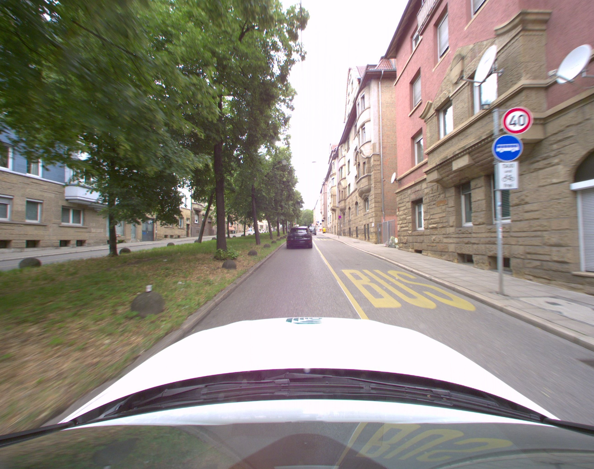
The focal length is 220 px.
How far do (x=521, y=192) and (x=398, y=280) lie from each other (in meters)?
4.32

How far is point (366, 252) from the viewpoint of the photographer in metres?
14.1

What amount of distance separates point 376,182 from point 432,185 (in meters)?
9.12

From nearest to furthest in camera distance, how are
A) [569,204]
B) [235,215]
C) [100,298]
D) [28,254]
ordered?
1. [100,298]
2. [569,204]
3. [28,254]
4. [235,215]

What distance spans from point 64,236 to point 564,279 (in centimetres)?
2751

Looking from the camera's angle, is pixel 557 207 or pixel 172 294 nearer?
pixel 172 294

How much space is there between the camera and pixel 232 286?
5808 mm

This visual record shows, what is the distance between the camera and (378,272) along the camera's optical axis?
307 inches

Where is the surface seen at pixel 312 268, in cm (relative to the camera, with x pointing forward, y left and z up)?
(874, -43, -137)

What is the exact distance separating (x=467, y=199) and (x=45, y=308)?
1269 cm

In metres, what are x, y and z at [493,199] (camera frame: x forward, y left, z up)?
(7.72, -6.70, 1.14)

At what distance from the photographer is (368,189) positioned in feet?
68.4

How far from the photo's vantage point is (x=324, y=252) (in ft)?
46.3

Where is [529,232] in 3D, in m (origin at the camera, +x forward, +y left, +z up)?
(6.30, -6.46, 0.01)

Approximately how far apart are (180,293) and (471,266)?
9.56 m

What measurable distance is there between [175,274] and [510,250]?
10.1m

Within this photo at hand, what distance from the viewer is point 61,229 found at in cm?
1697

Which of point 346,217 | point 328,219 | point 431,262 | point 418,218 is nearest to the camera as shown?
point 431,262

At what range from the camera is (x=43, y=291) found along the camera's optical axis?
4.50 metres

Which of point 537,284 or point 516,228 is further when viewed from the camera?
point 516,228

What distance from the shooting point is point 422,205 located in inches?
485

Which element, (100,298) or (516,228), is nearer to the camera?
(100,298)

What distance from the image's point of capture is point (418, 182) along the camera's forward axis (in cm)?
1217
